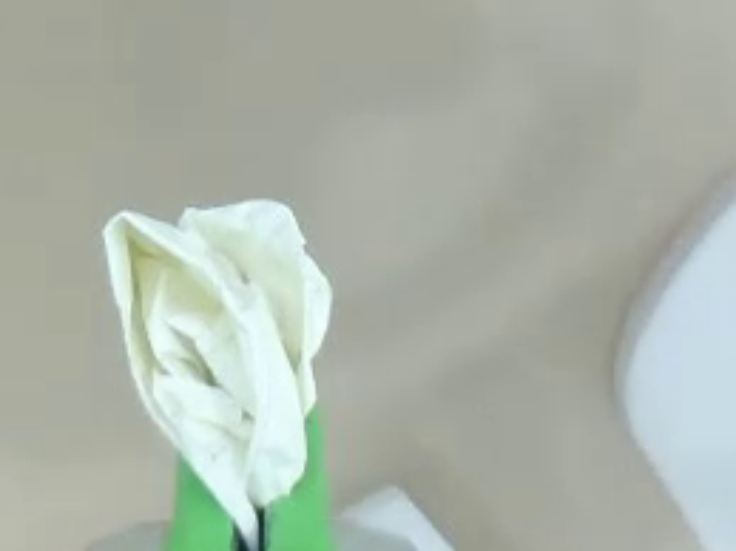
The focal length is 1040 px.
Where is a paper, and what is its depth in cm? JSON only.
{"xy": [220, 288], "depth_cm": 12.3}
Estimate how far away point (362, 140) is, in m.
0.281
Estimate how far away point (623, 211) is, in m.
0.303
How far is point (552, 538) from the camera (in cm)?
35.9
